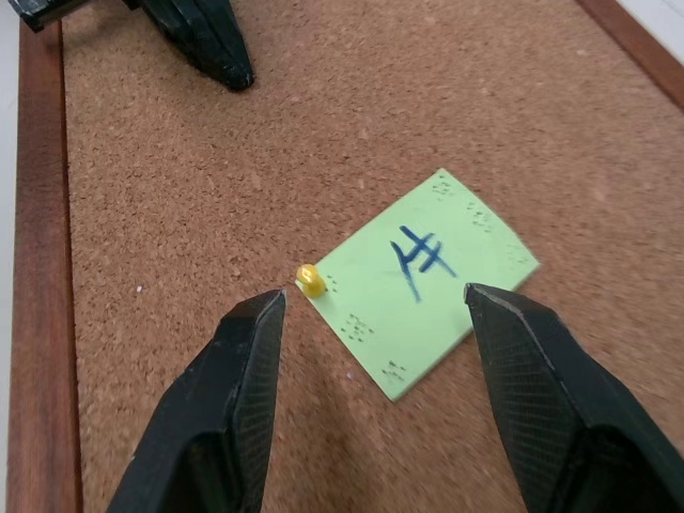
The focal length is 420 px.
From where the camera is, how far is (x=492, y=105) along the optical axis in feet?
0.601

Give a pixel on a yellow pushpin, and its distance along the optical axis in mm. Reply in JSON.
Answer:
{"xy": [310, 281], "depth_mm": 132}

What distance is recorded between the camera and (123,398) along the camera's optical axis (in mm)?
126

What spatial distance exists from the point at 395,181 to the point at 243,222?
0.061 m

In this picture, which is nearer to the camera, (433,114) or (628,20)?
(433,114)

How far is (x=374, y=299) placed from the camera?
14.1cm

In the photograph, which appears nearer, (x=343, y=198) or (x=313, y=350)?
(x=313, y=350)

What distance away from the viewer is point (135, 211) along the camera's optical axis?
0.156 metres

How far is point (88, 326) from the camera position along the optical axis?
136mm

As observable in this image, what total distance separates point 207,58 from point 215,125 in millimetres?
28

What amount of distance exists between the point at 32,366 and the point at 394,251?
0.405ft

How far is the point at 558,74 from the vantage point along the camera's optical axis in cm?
19.4

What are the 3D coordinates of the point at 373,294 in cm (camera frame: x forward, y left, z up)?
(14.2, -1.2, -1.2)

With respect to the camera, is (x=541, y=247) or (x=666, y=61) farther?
(x=666, y=61)

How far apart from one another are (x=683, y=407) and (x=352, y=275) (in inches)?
4.33

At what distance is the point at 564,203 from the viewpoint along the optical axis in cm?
16.0

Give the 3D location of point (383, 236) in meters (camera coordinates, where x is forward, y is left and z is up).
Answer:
(0.152, -0.017, 0.008)

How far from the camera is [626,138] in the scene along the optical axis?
17.7 centimetres
